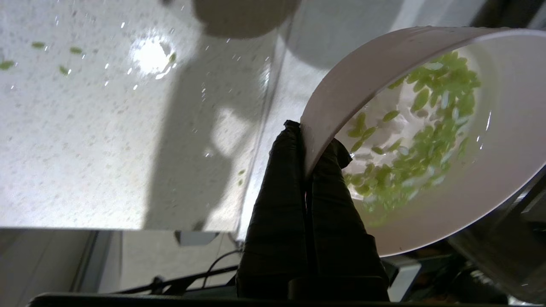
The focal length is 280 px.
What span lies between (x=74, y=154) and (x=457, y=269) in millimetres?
690

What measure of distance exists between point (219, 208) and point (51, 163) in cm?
19.0

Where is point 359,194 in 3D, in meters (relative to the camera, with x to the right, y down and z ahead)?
(0.052, 0.022, 0.167)

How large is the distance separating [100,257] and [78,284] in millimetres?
118

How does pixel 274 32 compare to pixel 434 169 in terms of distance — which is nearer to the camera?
pixel 434 169

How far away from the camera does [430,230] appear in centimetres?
16.2

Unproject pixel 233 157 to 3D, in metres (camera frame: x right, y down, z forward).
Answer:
(-0.047, -0.001, 0.338)

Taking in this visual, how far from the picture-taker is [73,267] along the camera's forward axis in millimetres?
852

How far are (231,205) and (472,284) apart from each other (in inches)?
20.63

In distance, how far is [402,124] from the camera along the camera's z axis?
152 millimetres

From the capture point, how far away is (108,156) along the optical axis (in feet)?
0.951

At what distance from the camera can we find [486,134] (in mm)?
147

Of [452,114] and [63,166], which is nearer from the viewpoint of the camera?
[452,114]

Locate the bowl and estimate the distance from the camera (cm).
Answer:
(503, 162), 14.6 cm

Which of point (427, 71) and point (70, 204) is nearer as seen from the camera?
point (427, 71)

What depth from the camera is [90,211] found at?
1.046ft

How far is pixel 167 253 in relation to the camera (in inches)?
61.63

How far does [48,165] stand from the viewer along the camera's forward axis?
0.276m
